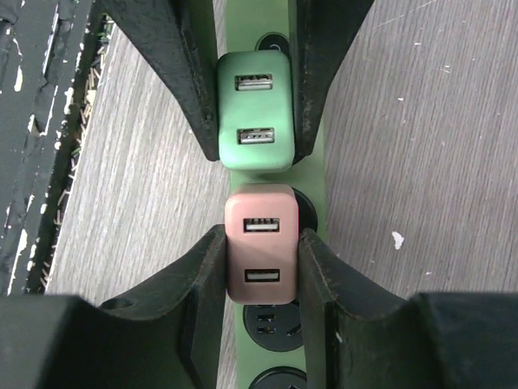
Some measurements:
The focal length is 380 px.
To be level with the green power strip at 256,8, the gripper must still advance 0.095 m.
